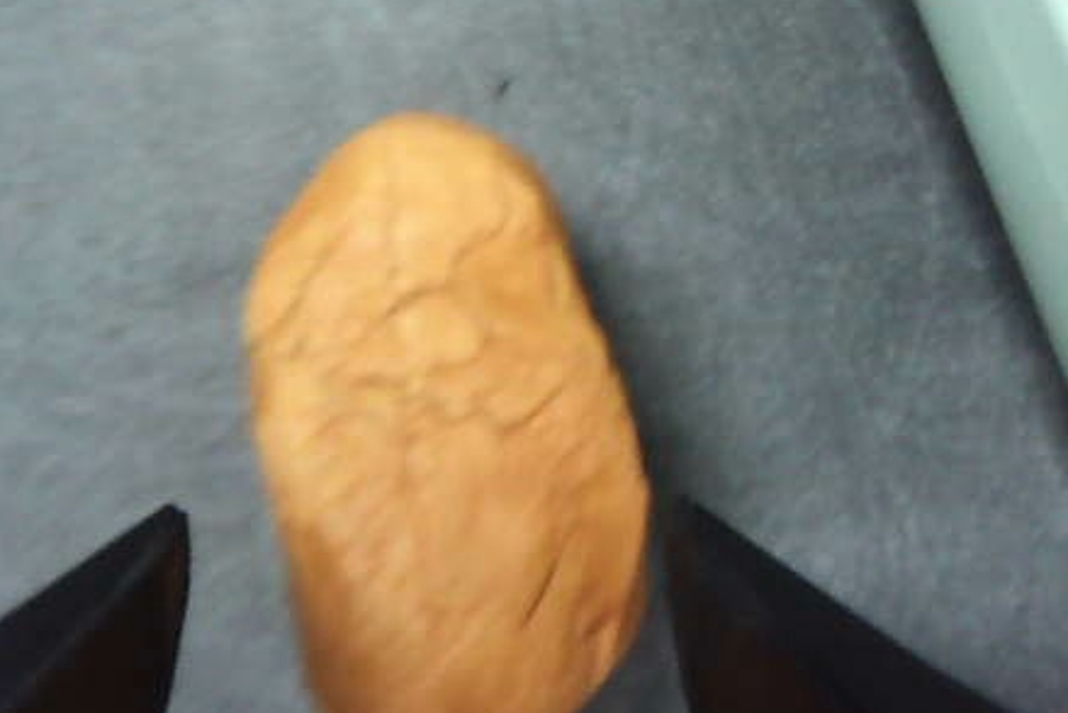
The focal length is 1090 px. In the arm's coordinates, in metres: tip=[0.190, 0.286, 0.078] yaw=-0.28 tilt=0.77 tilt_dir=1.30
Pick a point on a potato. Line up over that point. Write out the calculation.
Potato: pixel (446, 448)
Spot straight below the gripper: (433, 554)
Offset right in the image ≈ 0.001 m
Offset up in the image ≈ 0.013 m
Image right, in the arm's axes = (cos(yaw), sin(yaw)) = (cos(-0.28), sin(-0.28)) = (0.961, -0.276)
Image up, in the arm's axes = (-sin(yaw), cos(yaw)) = (0.276, 0.961)
Move = offset right × image right + offset up × image up = 0.001 × (0.961, -0.276) + 0.013 × (0.276, 0.961) = (0.005, 0.012) m
New position = tip + move = (0.190, 0.286) + (0.005, 0.012) = (0.195, 0.298) m
Length of the move = √(0.005² + 0.012²) = 0.013 m
Lined up to begin with (within 0.02 m)? 0.013 < 0.02, so yes
